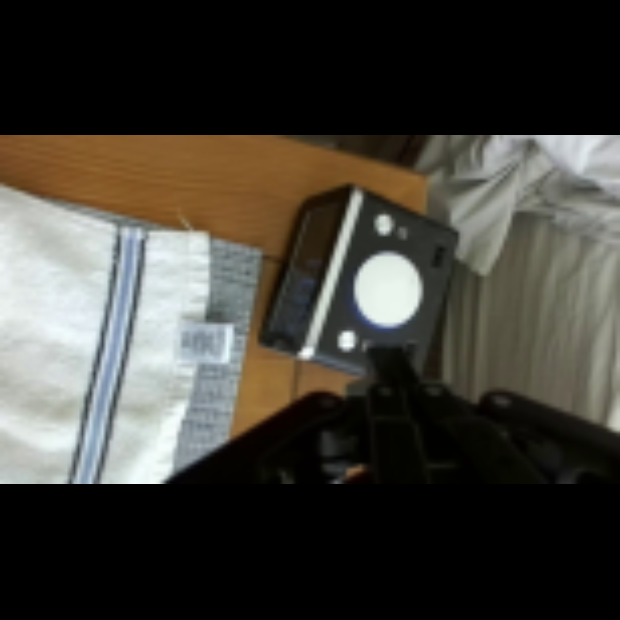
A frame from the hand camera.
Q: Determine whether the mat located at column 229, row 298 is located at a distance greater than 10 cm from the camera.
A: yes
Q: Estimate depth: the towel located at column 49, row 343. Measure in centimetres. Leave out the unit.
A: 23.0
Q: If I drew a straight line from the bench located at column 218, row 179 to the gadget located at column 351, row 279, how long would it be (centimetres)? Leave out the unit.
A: 11.2
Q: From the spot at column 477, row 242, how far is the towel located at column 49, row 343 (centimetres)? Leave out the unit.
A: 46.8
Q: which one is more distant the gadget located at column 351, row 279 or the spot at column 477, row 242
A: spot at column 477, row 242
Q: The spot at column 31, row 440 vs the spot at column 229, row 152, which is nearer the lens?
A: spot at column 31, row 440
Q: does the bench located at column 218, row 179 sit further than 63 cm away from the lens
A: no
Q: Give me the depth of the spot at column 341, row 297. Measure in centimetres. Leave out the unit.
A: 21.1
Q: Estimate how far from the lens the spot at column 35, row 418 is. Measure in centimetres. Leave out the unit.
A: 22.6
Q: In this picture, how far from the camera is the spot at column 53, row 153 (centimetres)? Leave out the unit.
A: 23.5
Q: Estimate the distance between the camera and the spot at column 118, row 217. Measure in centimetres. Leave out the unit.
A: 24.3
